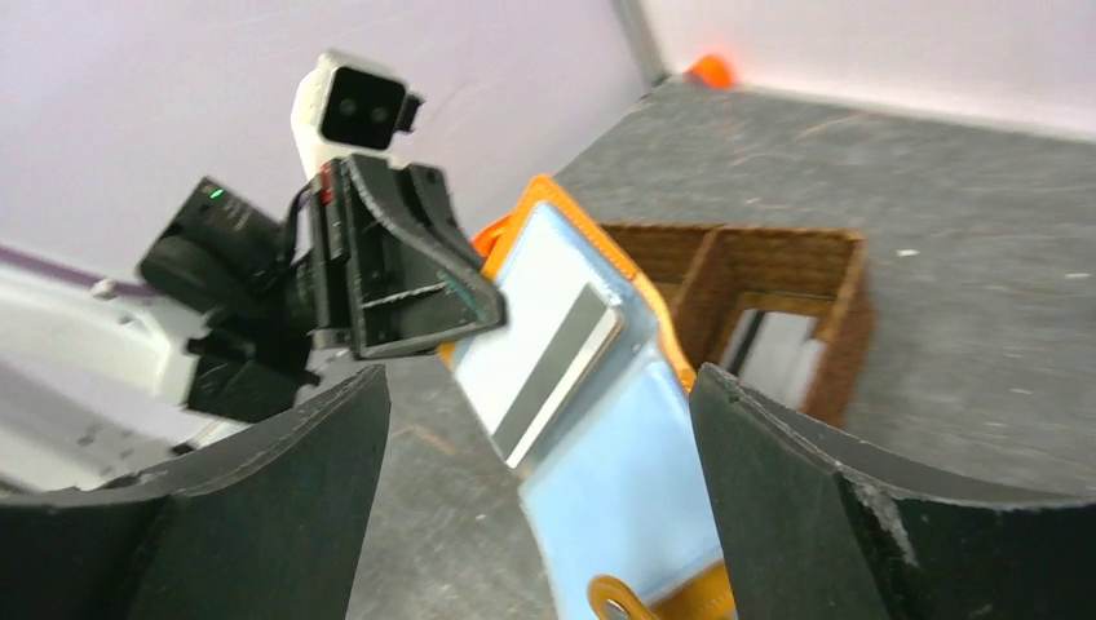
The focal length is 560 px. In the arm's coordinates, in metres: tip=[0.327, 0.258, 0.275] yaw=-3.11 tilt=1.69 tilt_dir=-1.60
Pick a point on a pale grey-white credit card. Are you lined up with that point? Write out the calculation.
Pale grey-white credit card: at (548, 349)
Going straight down, the gripper lands at: (612, 469)
Gap right in the picture ≈ -0.015 m
Gap up in the picture ≈ 0.045 m
Picture right, in the arm's axes = (cos(yaw), sin(yaw)) = (cos(-3.11), sin(-3.11)) = (-1.000, -0.032)
Picture up, in the arm's axes = (-sin(yaw), cos(yaw)) = (0.032, -1.000)
Move = gap right * picture right + gap up * picture up = -0.015 * (-1.000, -0.032) + 0.045 * (0.032, -1.000) = (0.016, -0.045) m
New position = tip + move = (0.327, 0.258) + (0.016, -0.045) = (0.343, 0.213) m
Length of the move = sqrt(0.016^2 + (-0.045)^2) = 0.048 m
Lined up (within 0.02 m)? 0.048 >= 0.02, so no
